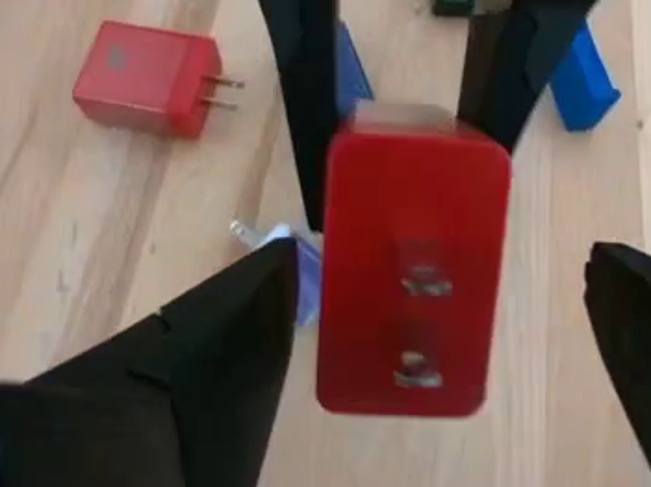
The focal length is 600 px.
What's the spacing between the jaw tips and the small red plug block located at 149,78? Use centimeters. Tell me briefly. Answer: approx 20.8 cm
